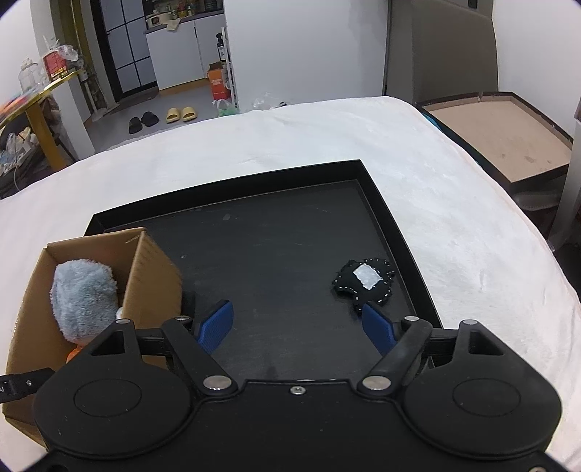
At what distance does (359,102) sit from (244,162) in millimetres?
328

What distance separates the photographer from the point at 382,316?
10.7cm

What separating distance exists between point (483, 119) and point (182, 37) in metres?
2.370

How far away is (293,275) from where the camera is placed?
0.276 meters

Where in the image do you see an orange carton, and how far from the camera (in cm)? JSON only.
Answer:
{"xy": [218, 84], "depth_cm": 168.8}

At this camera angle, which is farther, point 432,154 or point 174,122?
point 174,122

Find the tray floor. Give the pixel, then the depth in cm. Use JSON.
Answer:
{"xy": [272, 254], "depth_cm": 29.3}

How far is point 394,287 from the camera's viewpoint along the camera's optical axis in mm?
261

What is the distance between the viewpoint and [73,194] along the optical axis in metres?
0.427

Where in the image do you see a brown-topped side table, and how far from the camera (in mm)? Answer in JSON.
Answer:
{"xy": [508, 142], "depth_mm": 446}

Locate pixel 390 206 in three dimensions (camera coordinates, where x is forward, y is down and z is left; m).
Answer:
(0.337, -0.041, -0.121)

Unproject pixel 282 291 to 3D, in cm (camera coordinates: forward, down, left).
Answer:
(26.5, 5.2, 1.5)

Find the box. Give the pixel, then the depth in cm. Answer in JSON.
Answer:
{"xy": [153, 276], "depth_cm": 19.2}

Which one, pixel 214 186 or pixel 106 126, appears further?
pixel 106 126

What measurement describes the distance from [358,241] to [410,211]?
0.301ft

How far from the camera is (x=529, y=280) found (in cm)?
23.3

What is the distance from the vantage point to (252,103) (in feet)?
4.213

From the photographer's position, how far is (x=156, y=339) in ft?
0.263

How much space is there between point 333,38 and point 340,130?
3.576ft

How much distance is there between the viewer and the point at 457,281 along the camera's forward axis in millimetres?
251

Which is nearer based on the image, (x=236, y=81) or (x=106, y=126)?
(x=236, y=81)
